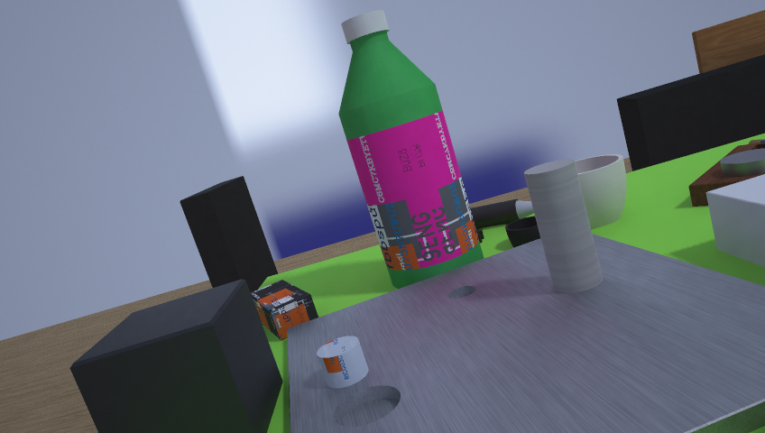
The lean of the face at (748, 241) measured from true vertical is 0°.
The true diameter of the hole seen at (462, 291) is 0.7 in.
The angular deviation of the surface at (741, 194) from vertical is 89°.
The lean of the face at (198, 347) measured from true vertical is 0°.
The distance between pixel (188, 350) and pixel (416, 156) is 7.5 in.
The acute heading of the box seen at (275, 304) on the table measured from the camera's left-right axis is 63°.
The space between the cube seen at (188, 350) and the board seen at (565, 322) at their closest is 0.2 in.
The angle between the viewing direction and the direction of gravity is 79°.
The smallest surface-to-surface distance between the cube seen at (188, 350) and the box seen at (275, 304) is 2.6 in.
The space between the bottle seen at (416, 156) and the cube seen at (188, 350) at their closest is 4.6 in.
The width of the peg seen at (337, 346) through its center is 0.8 in.
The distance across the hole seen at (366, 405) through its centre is 1.2 in.
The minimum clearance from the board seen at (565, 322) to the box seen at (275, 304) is 0.2 in.
